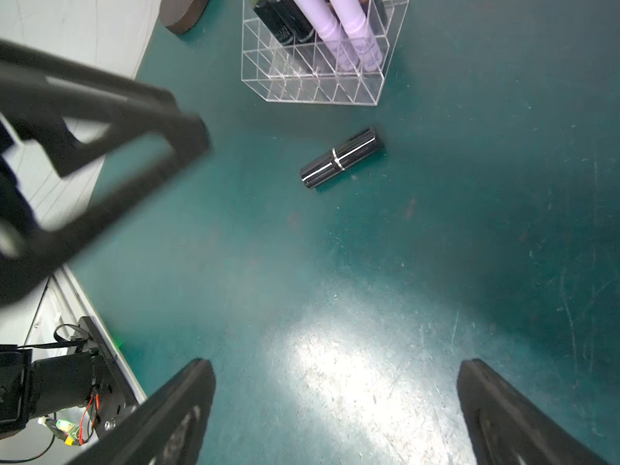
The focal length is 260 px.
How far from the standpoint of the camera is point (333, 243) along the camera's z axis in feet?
0.76

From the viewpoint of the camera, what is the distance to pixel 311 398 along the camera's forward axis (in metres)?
0.22

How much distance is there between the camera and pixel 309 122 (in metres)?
0.27

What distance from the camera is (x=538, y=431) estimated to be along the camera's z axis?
6.5 centimetres

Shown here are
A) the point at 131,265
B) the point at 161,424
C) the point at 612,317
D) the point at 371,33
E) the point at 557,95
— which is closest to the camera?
the point at 161,424

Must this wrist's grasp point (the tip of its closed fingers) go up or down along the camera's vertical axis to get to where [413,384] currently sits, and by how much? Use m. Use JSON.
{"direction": "down", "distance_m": 0.049}

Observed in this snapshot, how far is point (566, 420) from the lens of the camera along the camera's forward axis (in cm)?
13.3

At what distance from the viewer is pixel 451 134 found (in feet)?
0.63

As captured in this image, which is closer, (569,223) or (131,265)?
(569,223)

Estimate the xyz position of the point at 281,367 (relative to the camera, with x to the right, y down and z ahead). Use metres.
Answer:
(-0.024, 0.112, 0.238)

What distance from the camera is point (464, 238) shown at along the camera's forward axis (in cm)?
17.5

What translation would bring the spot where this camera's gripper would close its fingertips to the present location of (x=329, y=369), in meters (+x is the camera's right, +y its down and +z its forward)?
(0.009, 0.054, 0.117)

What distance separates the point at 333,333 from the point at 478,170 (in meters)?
0.16

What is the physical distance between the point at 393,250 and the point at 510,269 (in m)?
0.08

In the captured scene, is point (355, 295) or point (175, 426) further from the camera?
point (355, 295)

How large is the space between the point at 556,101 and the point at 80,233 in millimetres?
257

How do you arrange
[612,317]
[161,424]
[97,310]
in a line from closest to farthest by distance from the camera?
[161,424], [612,317], [97,310]

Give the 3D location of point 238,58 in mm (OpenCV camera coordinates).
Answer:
(-98, -225, 365)

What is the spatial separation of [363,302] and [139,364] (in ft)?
1.04

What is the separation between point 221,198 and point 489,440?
1.026ft

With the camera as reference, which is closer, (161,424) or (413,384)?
(161,424)

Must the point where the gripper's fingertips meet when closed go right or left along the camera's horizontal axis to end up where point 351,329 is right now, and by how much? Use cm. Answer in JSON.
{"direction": "right", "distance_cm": 2.6}

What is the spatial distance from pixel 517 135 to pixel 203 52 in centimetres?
44.9

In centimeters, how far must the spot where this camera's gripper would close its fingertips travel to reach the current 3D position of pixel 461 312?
11.9

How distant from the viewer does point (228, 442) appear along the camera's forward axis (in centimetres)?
25.6

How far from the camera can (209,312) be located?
0.30 m

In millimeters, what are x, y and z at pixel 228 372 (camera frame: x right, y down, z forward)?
(-81, 131, 272)
